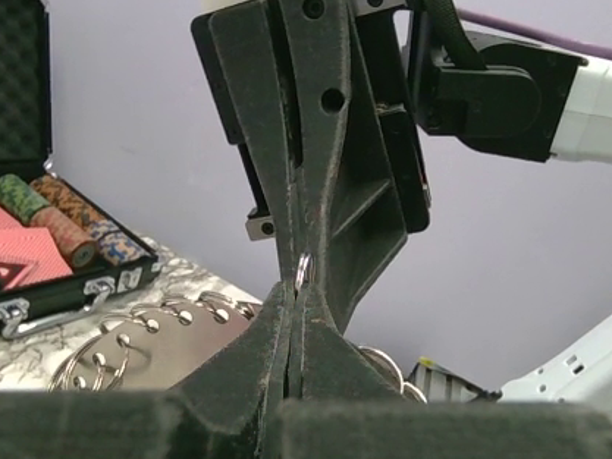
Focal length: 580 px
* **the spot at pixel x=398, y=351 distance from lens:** 768 mm
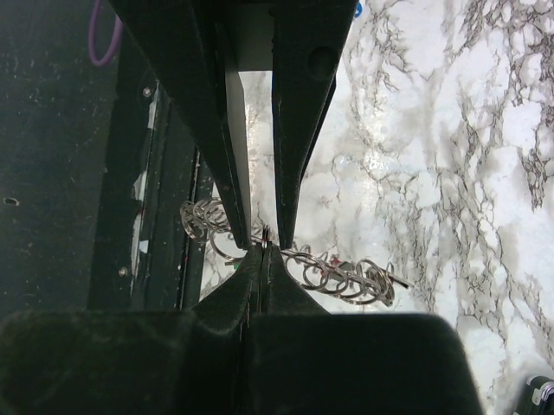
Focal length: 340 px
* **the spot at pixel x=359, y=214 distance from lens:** 405 mm
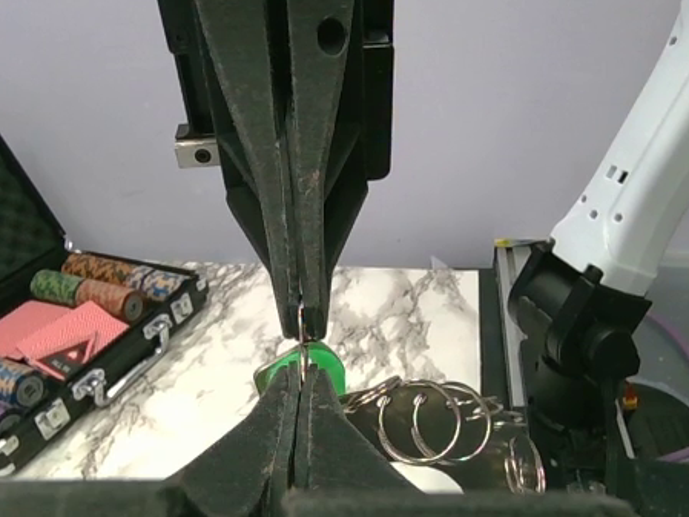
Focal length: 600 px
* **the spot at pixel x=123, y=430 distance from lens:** 516 mm
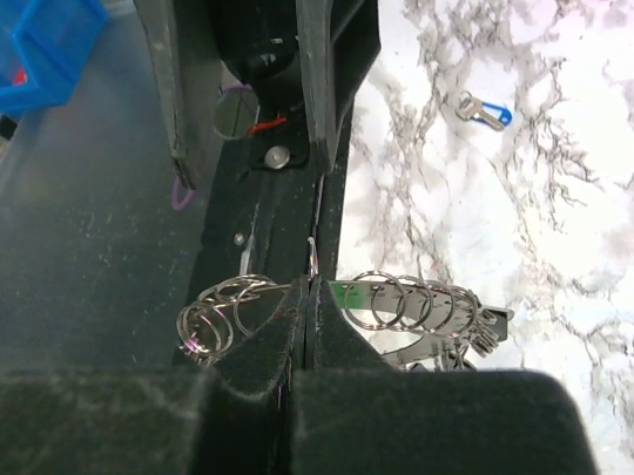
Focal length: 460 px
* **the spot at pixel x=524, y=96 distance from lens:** 449 mm
